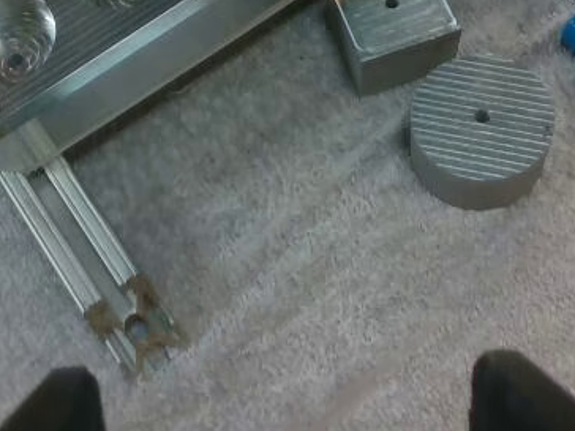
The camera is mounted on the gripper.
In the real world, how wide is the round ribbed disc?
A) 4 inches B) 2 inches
B)
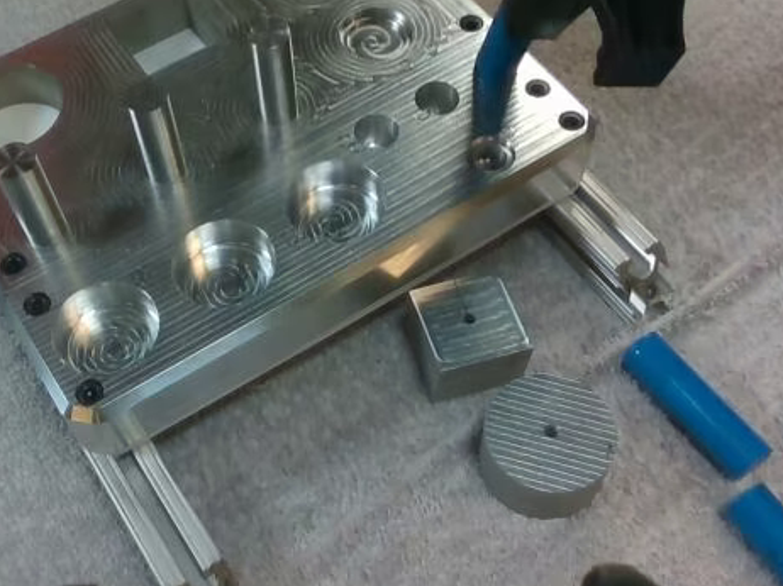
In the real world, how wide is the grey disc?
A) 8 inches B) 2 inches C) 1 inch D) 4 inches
B)
